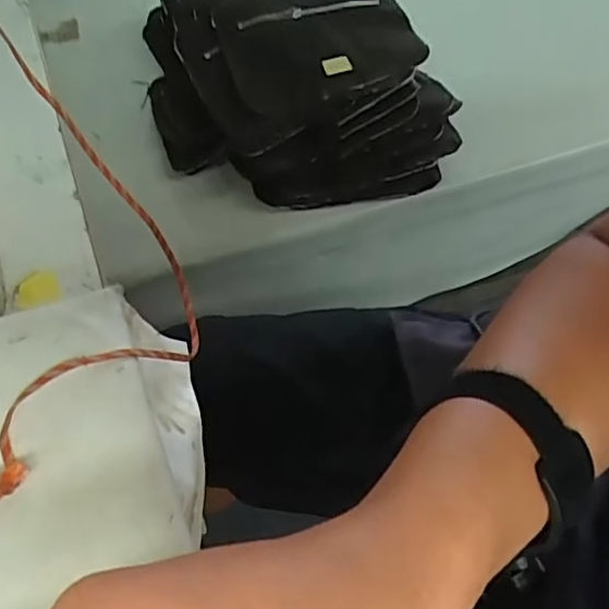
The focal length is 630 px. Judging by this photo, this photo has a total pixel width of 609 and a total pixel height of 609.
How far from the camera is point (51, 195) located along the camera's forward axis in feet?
1.301

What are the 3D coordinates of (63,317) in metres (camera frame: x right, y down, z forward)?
(-0.125, 0.007, 0.330)

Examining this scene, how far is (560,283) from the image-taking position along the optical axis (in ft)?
0.996

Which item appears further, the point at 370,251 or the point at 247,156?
the point at 370,251

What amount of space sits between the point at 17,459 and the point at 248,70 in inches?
15.51

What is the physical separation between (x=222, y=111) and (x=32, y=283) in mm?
290

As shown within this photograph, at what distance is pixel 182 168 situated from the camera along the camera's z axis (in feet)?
2.087

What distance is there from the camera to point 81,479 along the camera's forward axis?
28.9 cm

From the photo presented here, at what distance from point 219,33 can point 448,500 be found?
19.93 inches

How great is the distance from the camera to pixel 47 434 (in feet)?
0.982

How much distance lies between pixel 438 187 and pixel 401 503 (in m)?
0.520

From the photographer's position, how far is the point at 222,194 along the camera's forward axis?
0.632 meters

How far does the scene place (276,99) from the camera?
1.909ft

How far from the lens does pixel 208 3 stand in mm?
567

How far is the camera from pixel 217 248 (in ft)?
2.074

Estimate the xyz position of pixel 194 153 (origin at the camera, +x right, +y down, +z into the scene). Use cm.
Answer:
(-10.8, -14.9, 62.1)

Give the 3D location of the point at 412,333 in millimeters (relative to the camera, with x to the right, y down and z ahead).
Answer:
(79, 21, 458)

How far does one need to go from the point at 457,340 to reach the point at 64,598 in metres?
0.348

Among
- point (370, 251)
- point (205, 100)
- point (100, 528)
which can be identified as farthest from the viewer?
point (370, 251)

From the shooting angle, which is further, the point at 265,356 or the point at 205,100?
the point at 205,100

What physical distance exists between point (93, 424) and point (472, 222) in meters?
0.568

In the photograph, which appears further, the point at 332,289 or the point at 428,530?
the point at 332,289

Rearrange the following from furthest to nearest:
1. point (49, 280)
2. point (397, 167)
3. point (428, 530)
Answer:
point (397, 167) → point (49, 280) → point (428, 530)
